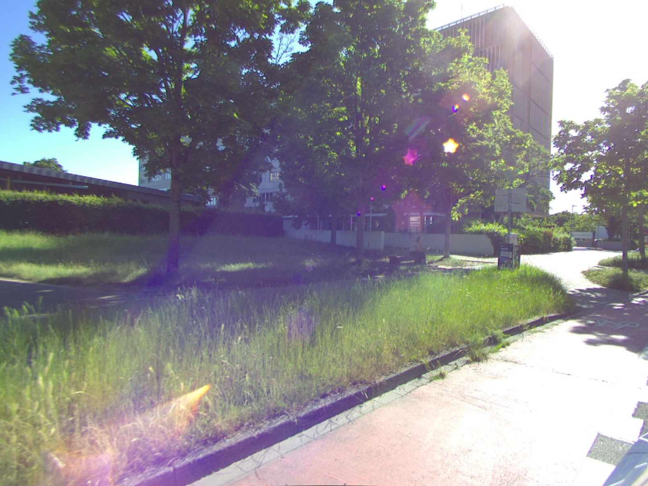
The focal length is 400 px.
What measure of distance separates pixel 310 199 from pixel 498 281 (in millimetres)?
18479

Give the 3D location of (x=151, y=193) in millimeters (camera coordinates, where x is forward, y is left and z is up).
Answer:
(32847, 13999, 3858)

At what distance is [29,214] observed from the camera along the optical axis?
20.0 meters

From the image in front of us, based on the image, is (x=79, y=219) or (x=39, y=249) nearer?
(x=39, y=249)

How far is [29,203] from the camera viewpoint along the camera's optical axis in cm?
1994

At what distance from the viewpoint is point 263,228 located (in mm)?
30562

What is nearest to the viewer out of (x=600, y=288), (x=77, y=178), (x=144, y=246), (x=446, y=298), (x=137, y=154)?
(x=446, y=298)

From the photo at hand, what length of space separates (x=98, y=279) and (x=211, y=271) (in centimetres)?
267

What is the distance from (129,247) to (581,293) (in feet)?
53.0

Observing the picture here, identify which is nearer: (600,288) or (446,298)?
(446,298)

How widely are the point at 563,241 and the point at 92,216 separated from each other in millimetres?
39000

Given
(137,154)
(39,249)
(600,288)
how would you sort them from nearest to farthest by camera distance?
(137,154) → (600,288) → (39,249)

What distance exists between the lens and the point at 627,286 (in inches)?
479

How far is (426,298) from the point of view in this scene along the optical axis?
22.3ft

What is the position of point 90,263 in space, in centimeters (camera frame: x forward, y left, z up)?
(1177, 679, -59)

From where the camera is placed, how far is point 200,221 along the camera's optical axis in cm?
2674

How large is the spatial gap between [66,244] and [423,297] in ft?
50.6

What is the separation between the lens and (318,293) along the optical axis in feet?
19.4

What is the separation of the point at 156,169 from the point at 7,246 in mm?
7926

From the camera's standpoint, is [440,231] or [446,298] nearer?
[446,298]

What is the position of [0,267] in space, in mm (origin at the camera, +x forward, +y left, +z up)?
(10143, 8074, -600)

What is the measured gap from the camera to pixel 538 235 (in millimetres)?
31778

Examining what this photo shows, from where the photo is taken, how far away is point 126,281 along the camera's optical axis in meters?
9.17
